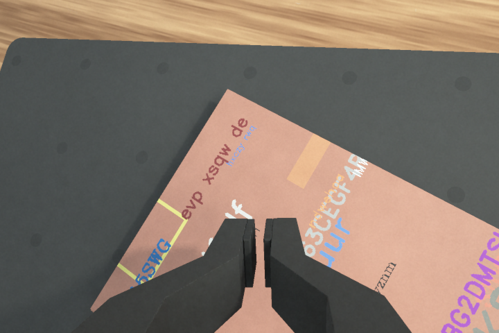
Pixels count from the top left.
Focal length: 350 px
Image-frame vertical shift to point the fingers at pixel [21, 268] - down
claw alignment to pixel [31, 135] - 15 centimeters to the left, 2 centimeters up
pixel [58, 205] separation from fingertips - 15 centimeters
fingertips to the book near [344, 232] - 5 centimeters
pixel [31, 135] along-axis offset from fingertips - 10 centimeters
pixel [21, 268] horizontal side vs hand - left
